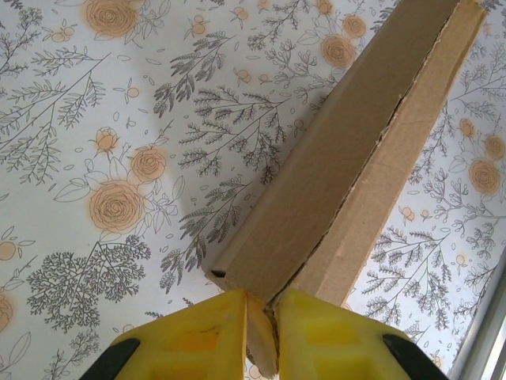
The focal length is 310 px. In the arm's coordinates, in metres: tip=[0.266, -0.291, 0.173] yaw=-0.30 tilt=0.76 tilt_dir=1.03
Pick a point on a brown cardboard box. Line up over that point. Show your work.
Brown cardboard box: at (308, 235)
Spot straight below the gripper: (218, 288)
Error right in the picture ≈ 0.014 m
Error up in the picture ≈ 0.020 m
Picture right, in the arm's axes = (cos(yaw), sin(yaw)) = (cos(-0.30), sin(-0.30)) = (0.955, -0.296)
Picture up, in the arm's axes = (-sin(yaw), cos(yaw)) = (0.296, 0.955)
Move = error right · picture right + error up · picture up = 0.014 · (0.955, -0.296) + 0.020 · (0.296, 0.955) = (0.019, 0.015) m
New position = tip + move = (0.266, -0.291) + (0.019, 0.015) = (0.285, -0.276) m
Length of the move = √(0.019² + 0.015²) = 0.024 m
Lined up before moving (within 0.02 m)? 0.024 ≥ 0.02, so no
